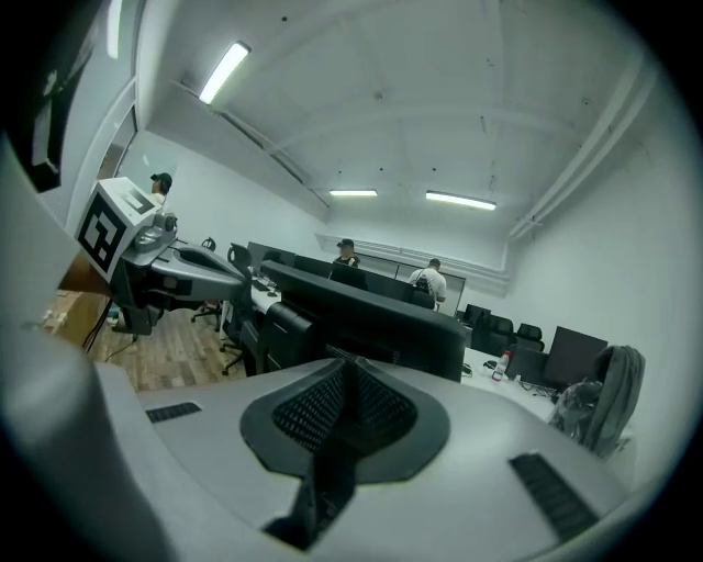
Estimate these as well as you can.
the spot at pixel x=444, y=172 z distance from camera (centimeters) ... 263.3
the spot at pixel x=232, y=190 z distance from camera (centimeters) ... 288.0
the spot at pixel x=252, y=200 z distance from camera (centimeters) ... 332.2
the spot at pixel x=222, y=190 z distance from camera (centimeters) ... 270.7
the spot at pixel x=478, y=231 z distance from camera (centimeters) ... 328.6
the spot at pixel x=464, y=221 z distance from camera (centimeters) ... 344.7
